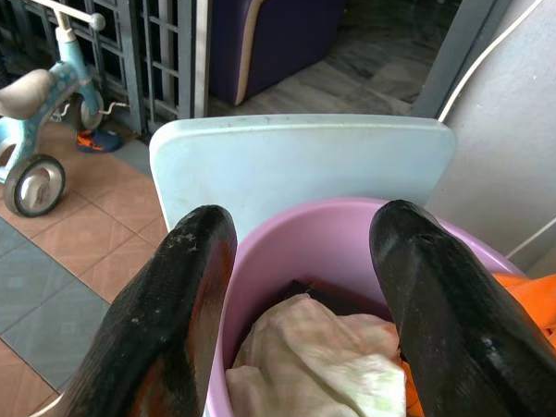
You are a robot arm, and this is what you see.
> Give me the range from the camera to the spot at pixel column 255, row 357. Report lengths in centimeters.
Approximately 35.7 cm
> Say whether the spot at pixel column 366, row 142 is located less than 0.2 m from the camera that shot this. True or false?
False
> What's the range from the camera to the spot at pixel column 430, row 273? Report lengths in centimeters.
Approximately 6.9 cm
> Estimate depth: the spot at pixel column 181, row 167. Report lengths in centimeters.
Approximately 37.9 cm
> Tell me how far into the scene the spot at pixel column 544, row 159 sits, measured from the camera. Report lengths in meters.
Approximately 0.763 m
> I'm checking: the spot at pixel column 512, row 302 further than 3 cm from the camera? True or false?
True
